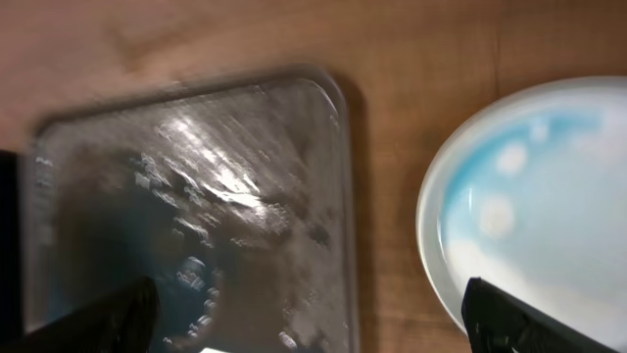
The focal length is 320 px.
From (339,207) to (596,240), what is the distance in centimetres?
17.5

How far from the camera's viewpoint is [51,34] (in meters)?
0.399

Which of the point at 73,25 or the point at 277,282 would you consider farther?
the point at 73,25

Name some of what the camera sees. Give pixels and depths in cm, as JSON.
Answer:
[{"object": "top plate", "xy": [539, 216], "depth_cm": 21.8}]

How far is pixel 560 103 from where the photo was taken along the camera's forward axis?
0.683ft

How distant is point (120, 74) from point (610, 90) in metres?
0.437

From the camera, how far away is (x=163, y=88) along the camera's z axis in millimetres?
331

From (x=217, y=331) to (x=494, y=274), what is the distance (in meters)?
0.246

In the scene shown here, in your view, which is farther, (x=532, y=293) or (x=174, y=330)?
(x=174, y=330)

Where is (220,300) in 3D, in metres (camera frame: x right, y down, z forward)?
(-0.085, 0.119, 0.301)

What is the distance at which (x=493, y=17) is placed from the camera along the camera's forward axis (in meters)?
0.234

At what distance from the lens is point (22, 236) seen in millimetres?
395

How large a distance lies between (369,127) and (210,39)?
0.612ft

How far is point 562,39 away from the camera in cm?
21.9

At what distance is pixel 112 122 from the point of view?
1.167ft

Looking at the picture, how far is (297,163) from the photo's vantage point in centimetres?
28.0

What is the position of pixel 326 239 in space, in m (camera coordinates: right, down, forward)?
(0.014, 0.054, 0.269)

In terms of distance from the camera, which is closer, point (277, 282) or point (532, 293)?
point (532, 293)
